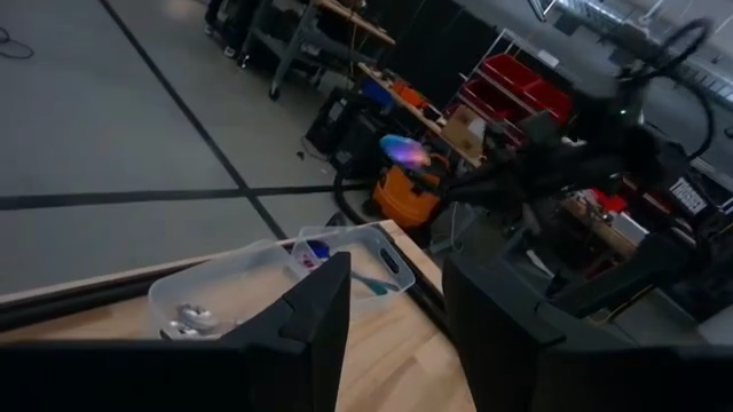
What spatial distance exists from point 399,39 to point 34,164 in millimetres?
3882

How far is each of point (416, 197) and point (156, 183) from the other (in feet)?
5.498

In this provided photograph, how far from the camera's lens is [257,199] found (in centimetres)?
222.0

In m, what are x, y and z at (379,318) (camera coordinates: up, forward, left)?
(-0.192, 0.650, -0.019)

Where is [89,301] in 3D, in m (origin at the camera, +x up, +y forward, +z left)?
(-0.098, 0.387, 0.295)

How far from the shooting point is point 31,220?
132.9 centimetres

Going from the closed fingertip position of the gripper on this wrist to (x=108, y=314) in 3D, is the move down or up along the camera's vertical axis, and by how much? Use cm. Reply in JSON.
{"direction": "down", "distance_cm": 9.5}

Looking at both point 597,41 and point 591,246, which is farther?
point 597,41

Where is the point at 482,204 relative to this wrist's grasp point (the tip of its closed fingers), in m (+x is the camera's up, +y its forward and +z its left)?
(0.025, 0.347, -0.130)

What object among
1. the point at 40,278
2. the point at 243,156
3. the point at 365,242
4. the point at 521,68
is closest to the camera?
the point at 365,242

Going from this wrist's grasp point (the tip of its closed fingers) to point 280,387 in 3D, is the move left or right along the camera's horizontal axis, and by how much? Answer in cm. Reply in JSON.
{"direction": "left", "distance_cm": 2.1}

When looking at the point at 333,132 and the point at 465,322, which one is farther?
the point at 333,132

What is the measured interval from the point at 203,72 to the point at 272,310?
3568 millimetres

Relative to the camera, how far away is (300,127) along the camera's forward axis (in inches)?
134.66

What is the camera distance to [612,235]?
2291 millimetres

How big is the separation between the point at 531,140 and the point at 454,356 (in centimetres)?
44.4

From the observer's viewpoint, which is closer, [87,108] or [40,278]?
[40,278]

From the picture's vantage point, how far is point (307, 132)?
3.358 metres

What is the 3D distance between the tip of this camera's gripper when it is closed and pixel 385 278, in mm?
646

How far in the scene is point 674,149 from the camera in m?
0.429

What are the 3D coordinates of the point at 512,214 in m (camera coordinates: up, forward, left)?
(-0.006, 0.448, -0.174)

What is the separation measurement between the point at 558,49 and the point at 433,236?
2.989m

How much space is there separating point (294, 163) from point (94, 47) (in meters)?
1.529

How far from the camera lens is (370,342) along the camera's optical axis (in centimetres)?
59.2

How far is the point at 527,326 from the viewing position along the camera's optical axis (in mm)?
64

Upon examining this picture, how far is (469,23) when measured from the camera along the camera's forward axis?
4.370 metres

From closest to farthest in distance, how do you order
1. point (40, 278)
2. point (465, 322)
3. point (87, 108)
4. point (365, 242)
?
point (465, 322) → point (365, 242) → point (40, 278) → point (87, 108)
